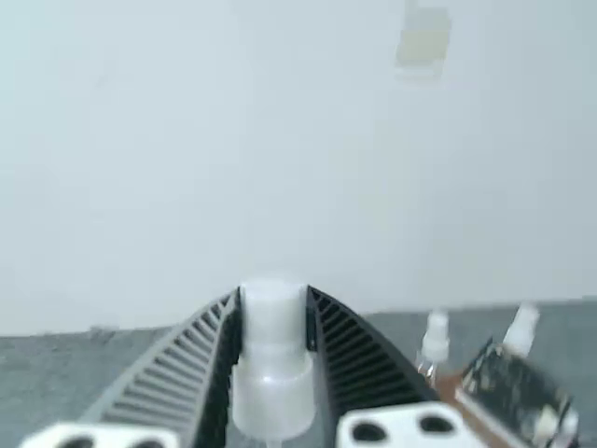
1. Tell me the distance from the viewpoint to the spot at pixel (376, 17). [cm] Tell me briefly.
About 46.9cm.
2. Which would the camera see as farther away: the spot at pixel (586, 98) or the spot at pixel (385, 423)? Tell me briefly.
The spot at pixel (586, 98).
3. What's the depth to the spot at pixel (250, 37), in cm? Tell me briefly.
It's 46.6cm away.
4. is the spot at pixel (156, 61) closer than 100cm to the camera
yes
5. Given 100cm, is the spot at pixel (321, 73) nearer the camera than that?
yes
